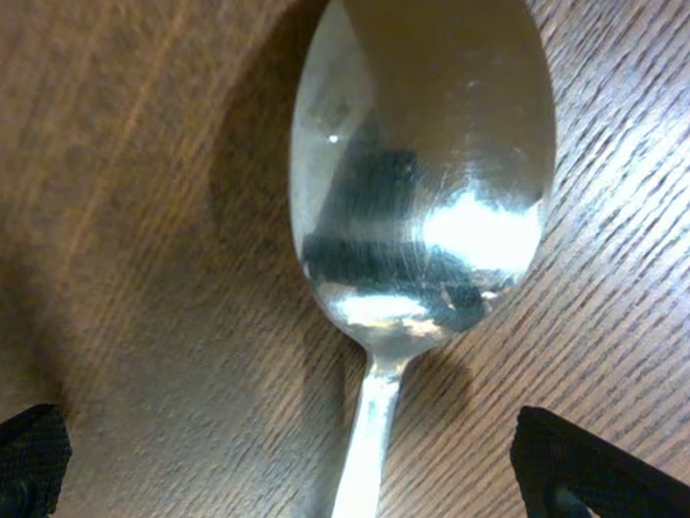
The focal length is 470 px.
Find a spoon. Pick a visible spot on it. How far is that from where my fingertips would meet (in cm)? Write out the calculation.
Where the fingertips would meet: at (283, 428), depth ≈ 9.5 cm
Spoon: at (421, 174), depth ≈ 7.0 cm
Forward = object depth - fingertip depth = 7.0 - 9.5 = -2.5 cm
Right of the fingertips ≈ 2.1 cm
Down from the fingertips ≈ -4.7 cm
Total distance = sqrt(forward^2 + right^2 + down^2) = sqrt((-2.5)^2 + 2.1^2 + (-4.7)^2) = 5.7 cm
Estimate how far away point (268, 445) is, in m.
0.105
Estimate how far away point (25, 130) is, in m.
0.077
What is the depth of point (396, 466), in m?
0.110
